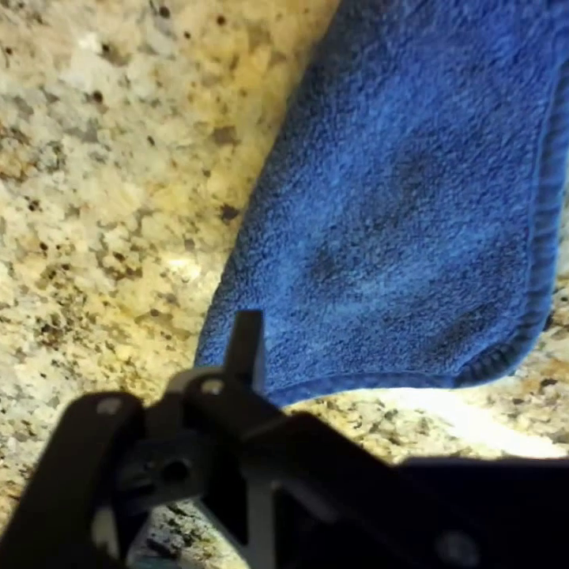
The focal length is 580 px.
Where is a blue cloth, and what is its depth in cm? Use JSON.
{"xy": [393, 258], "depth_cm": 25.6}
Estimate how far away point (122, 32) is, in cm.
23.0
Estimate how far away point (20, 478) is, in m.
0.430
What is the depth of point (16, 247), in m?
0.304
